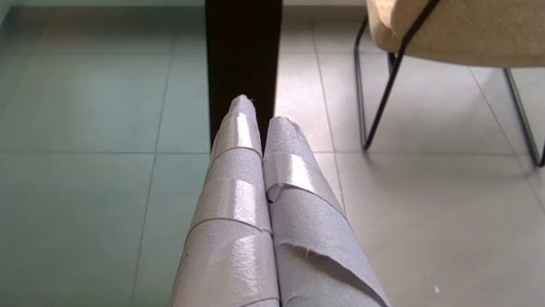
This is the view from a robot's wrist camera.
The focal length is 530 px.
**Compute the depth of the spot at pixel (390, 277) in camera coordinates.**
approx. 145.4 cm

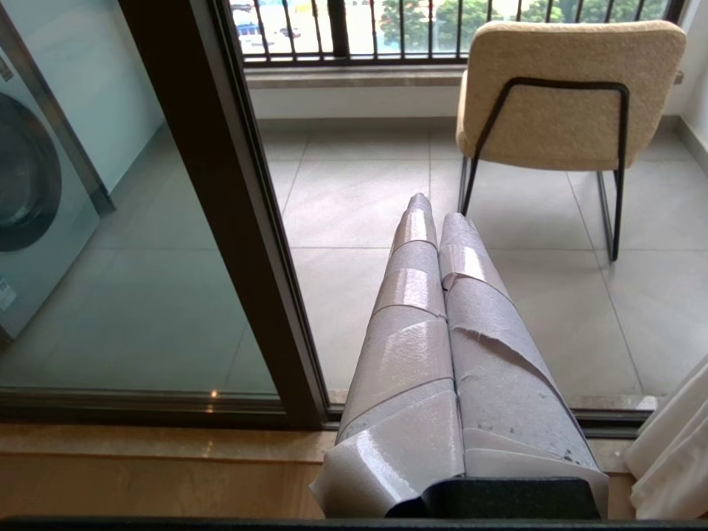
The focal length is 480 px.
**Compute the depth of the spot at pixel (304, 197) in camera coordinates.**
approx. 205.3 cm

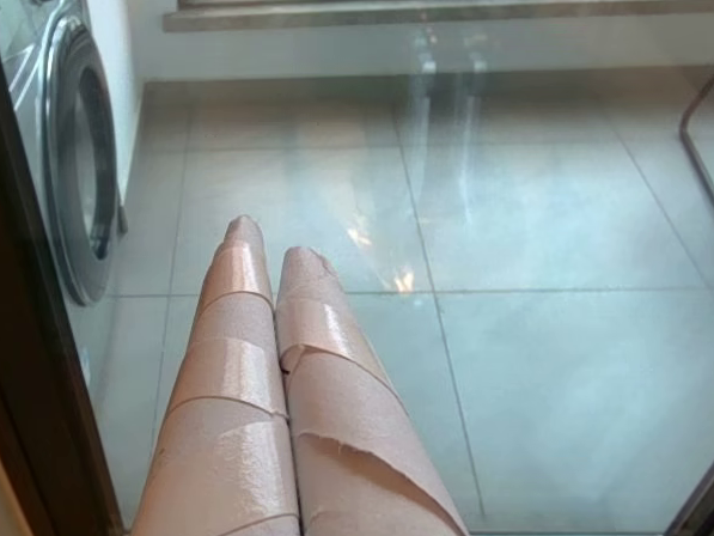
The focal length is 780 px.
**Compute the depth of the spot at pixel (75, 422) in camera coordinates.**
approx. 84.6 cm

